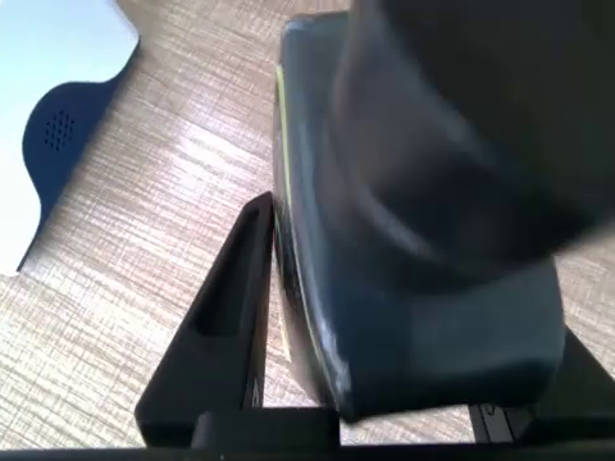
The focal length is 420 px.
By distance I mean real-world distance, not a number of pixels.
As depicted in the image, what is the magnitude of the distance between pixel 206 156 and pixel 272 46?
59 mm

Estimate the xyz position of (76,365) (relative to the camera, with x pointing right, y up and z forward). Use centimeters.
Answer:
(-8.7, -5.1, 15.8)

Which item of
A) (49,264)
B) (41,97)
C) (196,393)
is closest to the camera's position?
(196,393)

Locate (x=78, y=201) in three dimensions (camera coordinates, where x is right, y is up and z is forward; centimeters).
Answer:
(-9.4, 1.2, 17.2)

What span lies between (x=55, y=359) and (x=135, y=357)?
1.20 inches

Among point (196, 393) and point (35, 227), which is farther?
point (35, 227)

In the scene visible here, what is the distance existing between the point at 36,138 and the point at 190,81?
0.220 ft

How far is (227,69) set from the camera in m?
0.184

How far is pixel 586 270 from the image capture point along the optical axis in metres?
0.159

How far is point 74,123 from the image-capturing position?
0.157m

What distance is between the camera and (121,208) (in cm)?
17.1

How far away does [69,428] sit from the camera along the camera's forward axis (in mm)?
152

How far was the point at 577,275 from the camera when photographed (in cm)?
15.8

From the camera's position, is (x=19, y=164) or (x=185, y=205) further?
(x=185, y=205)

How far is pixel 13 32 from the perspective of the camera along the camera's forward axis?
0.117m

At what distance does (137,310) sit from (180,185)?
5.3 cm

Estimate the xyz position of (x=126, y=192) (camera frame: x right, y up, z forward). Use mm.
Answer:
(-75, 16, 173)

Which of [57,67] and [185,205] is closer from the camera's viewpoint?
[57,67]

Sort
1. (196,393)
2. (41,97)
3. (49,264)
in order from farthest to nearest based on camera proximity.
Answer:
(49,264), (41,97), (196,393)

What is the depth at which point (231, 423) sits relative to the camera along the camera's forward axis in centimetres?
6.2

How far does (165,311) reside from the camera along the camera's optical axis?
0.161m

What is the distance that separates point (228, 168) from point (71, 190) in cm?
6.6

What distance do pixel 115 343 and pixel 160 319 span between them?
0.062 ft
